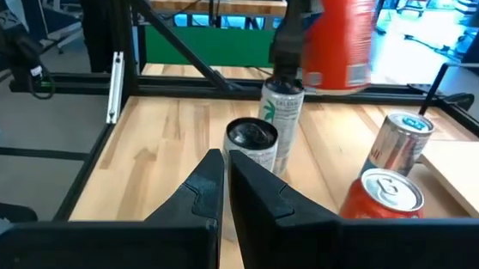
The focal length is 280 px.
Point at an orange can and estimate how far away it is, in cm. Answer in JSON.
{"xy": [338, 45], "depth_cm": 26.3}
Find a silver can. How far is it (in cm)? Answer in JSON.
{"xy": [251, 138], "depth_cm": 28.3}
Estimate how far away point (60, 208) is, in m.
0.389
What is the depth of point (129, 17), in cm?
56.4
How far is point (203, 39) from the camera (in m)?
1.515
